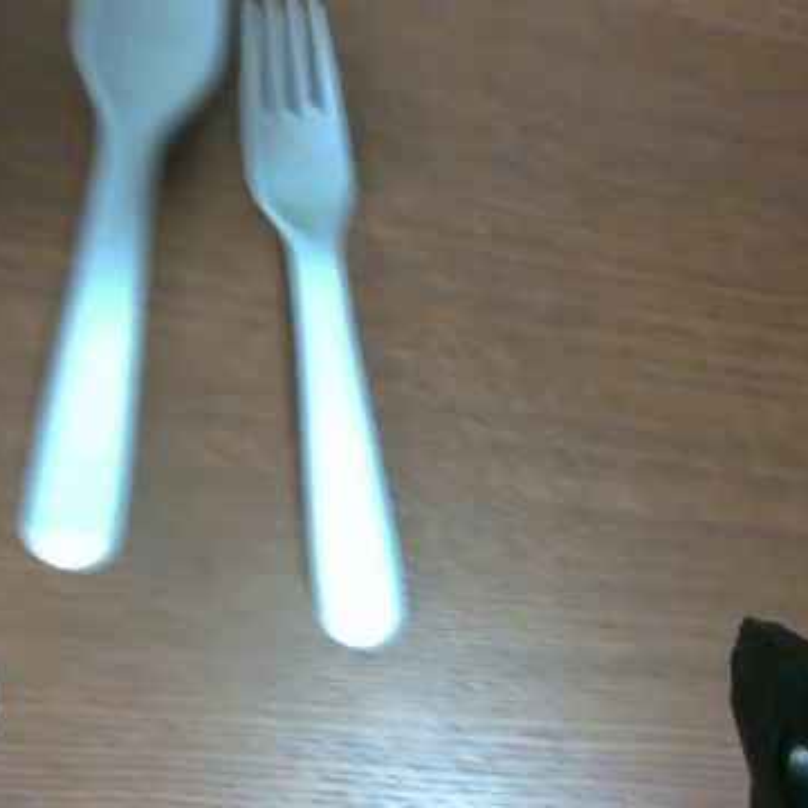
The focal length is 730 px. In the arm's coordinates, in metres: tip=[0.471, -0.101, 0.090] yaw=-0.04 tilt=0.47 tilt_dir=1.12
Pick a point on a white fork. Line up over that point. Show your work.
White fork: pixel (290, 93)
Where the gripper would land: (269, 535)
Offset right in the image ≈ 0.004 m
Offset up in the image ≈ 0.113 m
Image right, in the arm's axes = (cos(yaw), sin(yaw)) = (cos(-0.04), sin(-0.04)) = (0.999, -0.040)
Image up, in the arm's axes = (-sin(yaw), cos(yaw)) = (0.040, 0.999)
Move = offset right × image right + offset up × image up = 0.004 × (0.999, -0.040) + 0.113 × (0.040, 0.999) = (0.009, 0.113) m
New position = tip + move = (0.471, -0.101) + (0.009, 0.113) = (0.480, 0.012) m
Length of the move = √(0.009² + 0.113²) = 0.113 m
Already lined up (within 0.02 m)? 0.113 ≥ 0.02, so no
